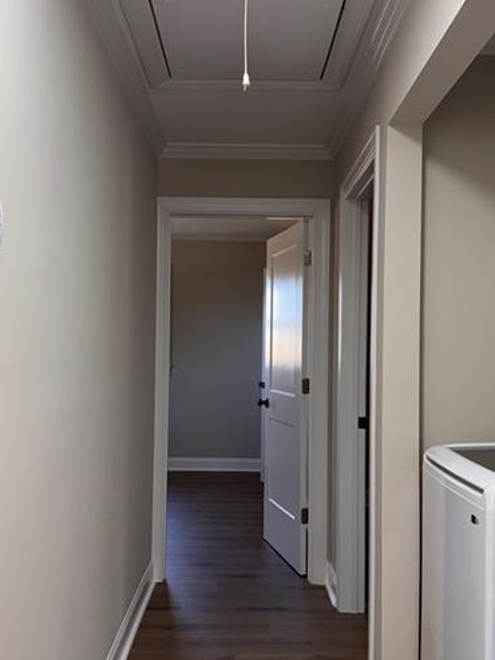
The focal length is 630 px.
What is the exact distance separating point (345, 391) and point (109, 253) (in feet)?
4.62

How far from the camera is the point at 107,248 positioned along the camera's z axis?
226 centimetres

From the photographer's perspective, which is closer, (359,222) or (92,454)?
(92,454)

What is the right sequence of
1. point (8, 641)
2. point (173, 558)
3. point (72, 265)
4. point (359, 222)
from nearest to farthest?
point (8, 641)
point (72, 265)
point (359, 222)
point (173, 558)

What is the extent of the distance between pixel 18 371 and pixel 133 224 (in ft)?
4.89

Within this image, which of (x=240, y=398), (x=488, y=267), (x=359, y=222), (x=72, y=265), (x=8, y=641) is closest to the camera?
(x=8, y=641)

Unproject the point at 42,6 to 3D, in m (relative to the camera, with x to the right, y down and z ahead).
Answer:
(-0.49, -0.78, 1.50)

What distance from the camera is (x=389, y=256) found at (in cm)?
214

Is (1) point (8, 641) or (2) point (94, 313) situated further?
(2) point (94, 313)

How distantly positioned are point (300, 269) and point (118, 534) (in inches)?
73.9

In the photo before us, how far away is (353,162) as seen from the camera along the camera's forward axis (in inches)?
111

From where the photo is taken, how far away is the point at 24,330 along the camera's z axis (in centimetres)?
141

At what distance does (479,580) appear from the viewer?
1579mm

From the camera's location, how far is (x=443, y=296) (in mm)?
2180

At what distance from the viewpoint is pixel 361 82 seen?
2479 millimetres

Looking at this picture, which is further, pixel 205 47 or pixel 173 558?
pixel 173 558

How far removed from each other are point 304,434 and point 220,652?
127cm

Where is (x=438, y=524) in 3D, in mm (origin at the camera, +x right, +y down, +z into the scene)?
(582, 593, 1914)

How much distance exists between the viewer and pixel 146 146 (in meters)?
3.12

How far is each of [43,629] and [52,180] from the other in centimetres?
113

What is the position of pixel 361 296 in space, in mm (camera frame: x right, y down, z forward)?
(568, -166, 3114)

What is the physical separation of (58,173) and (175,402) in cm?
492

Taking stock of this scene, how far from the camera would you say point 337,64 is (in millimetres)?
2444
